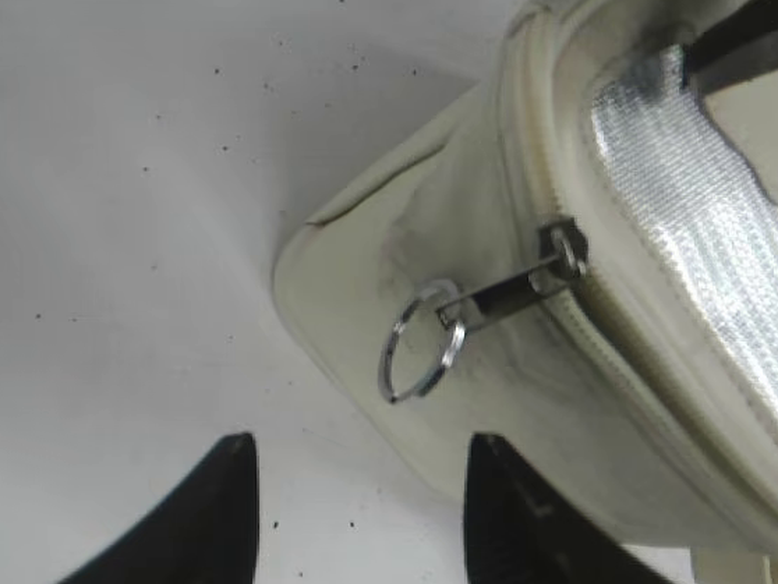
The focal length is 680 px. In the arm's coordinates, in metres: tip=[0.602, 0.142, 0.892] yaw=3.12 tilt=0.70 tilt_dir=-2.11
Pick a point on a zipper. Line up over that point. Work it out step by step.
Zipper: at (557, 225)
Going straight down, the gripper lands at: (214, 467)
Error right in the picture ≈ 0.037 m
Error up in the picture ≈ 0.049 m
Picture right, in the arm's axes = (cos(yaw), sin(yaw)) = (cos(3.12), sin(3.12)) = (-1.000, 0.022)
Picture up, in the arm's axes = (-sin(yaw), cos(yaw)) = (-0.022, -1.000)
Move = error right * picture right + error up * picture up = 0.037 * (-1.000, 0.022) + 0.049 * (-0.022, -1.000) = (-0.038, -0.048) m
New position = tip + move = (0.602, 0.142) + (-0.038, -0.048) = (0.564, 0.094) m
Length of the move = sqrt((-0.038)^2 + (-0.048)^2) = 0.061 m
Lined up to begin with (within 0.02 m)? 0.061 >= 0.02, so no
